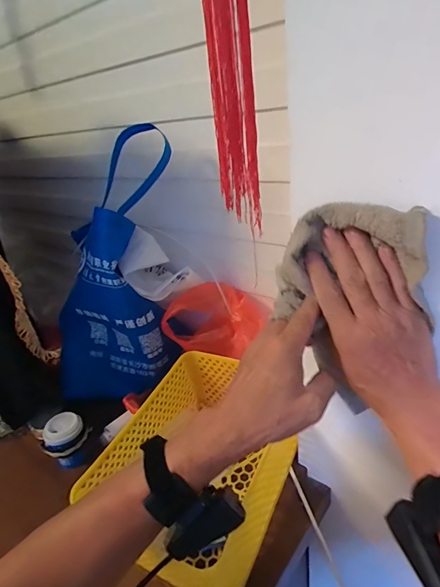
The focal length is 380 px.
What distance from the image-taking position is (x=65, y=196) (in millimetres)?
1077

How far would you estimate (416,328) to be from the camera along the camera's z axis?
339 millimetres

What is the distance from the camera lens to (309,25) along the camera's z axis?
13.77 inches

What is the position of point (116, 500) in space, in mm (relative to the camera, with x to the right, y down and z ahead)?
(-86, 171, 317)

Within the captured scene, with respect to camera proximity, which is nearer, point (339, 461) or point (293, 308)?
point (293, 308)

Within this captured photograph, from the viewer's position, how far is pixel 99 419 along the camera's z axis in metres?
0.713

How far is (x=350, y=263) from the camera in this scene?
35.1 cm

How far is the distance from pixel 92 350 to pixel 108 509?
1.511 ft

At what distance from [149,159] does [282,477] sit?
525mm

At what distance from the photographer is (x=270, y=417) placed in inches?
12.47

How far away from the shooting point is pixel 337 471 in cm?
54.2

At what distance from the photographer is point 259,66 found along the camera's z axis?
0.486 meters

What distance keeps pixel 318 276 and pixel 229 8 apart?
0.839ft

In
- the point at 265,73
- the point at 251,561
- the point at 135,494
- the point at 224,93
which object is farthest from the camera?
the point at 265,73

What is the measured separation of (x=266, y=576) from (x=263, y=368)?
0.995 ft

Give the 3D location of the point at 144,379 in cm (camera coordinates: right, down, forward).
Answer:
(-14.3, 16.3, 72.2)

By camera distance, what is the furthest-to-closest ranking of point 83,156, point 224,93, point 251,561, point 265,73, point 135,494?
point 83,156 → point 265,73 → point 251,561 → point 224,93 → point 135,494

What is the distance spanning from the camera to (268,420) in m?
0.316

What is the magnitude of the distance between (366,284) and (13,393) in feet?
2.572

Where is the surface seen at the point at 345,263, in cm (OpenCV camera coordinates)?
(11.7, -2.8, 35.5)

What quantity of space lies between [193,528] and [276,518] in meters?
0.208

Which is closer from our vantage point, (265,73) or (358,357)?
(358,357)
